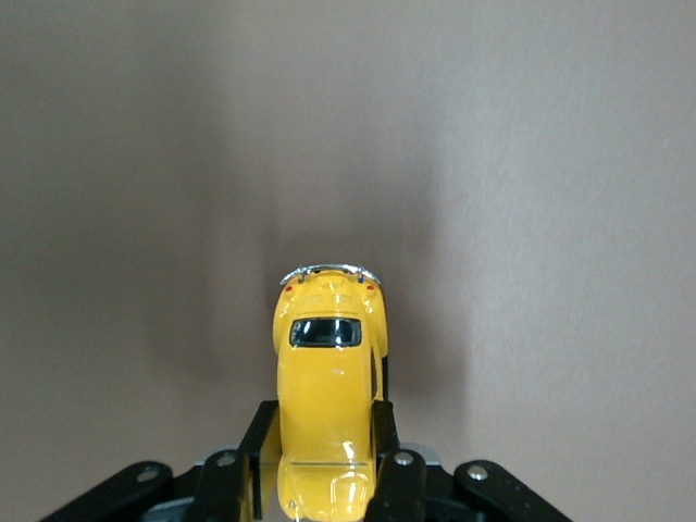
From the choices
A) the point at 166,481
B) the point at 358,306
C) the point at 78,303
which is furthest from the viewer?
the point at 78,303

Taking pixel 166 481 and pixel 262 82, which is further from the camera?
pixel 262 82

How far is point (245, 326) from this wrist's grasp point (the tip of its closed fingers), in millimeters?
53

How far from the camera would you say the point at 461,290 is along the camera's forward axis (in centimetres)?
16.8

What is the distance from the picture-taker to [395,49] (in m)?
0.16

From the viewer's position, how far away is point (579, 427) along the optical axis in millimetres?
168

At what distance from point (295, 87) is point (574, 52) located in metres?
0.11

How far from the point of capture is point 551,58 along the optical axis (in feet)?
0.51

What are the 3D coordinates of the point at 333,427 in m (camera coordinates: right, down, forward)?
(-0.006, 0.054, 0.141)

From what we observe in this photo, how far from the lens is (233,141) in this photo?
173mm

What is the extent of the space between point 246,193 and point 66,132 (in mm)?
85

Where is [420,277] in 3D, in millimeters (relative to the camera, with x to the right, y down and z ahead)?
(28, 5, 170)

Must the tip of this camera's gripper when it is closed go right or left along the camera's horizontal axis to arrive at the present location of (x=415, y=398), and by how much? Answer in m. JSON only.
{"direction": "right", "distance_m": 0.037}

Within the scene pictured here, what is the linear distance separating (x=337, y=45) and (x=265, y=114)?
0.04m

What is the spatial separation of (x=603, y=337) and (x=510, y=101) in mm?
98

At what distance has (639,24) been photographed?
151mm

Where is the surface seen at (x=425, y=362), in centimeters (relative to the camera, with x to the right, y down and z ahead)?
(3.1, 4.0, 17.3)

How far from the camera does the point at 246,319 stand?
0.18 m

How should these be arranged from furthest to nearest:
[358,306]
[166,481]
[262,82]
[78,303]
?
[78,303] → [262,82] → [358,306] → [166,481]

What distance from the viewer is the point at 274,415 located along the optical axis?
5.92 inches

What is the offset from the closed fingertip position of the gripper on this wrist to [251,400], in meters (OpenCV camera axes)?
(-0.033, -0.003, 0.020)

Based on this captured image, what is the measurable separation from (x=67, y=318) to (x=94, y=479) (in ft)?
0.26

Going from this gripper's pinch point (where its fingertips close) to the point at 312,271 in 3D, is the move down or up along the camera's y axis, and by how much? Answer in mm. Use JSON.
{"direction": "up", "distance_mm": 60}

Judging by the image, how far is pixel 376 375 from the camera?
6.01 inches

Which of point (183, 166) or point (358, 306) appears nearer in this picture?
point (358, 306)

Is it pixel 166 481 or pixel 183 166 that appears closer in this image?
pixel 166 481

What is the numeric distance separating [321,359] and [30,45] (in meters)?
0.18
